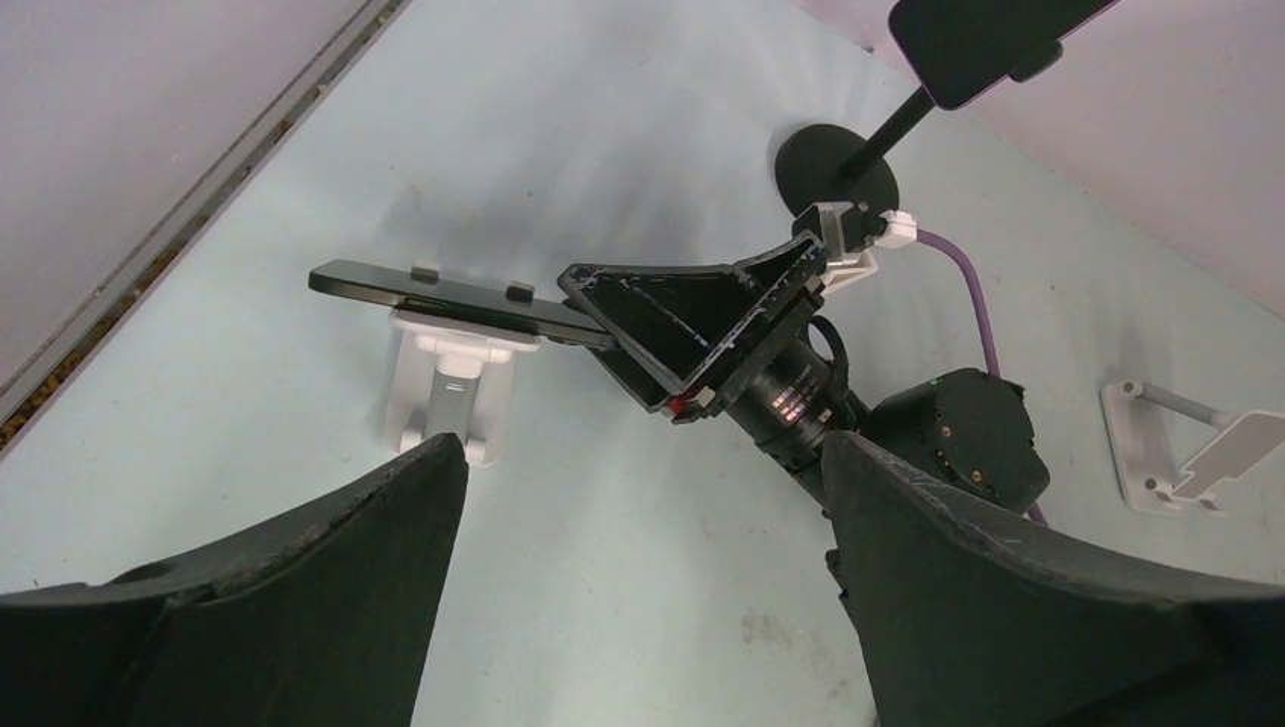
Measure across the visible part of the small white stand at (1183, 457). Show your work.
Real size ~ 8.8 cm
Opposite edges: (1171, 512), (1196, 402)
Apparent size = sqrt((1196 - 1171)**2 + (512 - 402)**2) = 113 px
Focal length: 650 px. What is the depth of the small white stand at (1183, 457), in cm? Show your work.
Distance = focal length * real size / apparent size = 650 * 8.8 / 113 = 50.6 cm
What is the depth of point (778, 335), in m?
0.314
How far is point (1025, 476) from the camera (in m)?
0.277
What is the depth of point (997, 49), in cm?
34.5
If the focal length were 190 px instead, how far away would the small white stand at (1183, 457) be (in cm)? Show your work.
Distance = focal length * real size / apparent size = 190 * 8.8 / 113 = 14.8 cm
